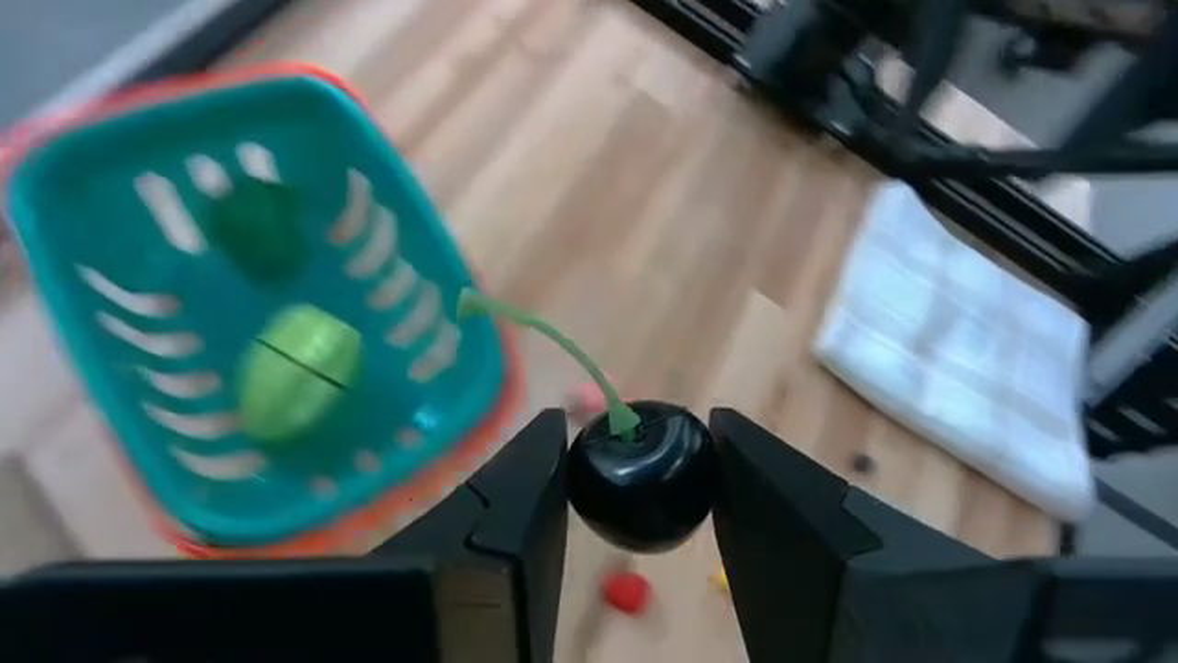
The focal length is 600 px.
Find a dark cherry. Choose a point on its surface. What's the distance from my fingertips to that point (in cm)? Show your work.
Where the fingertips would meet: at (648, 441), depth ≈ 11.0 cm
Dark cherry: at (641, 483), depth ≈ 9.2 cm
Forward = object depth − fingertip depth = 9.2 − 11.0 = -1.8 cm
Right of the fingertips ≈ -0.3 cm
Down from the fingertips ≈ 0.4 cm
Total distance = √(forward² + right² + down²) = √((-1.8)² + (-0.3)² + 0.4²) = 1.9 cm
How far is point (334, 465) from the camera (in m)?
0.34
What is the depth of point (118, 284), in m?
0.32
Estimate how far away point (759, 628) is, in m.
0.08
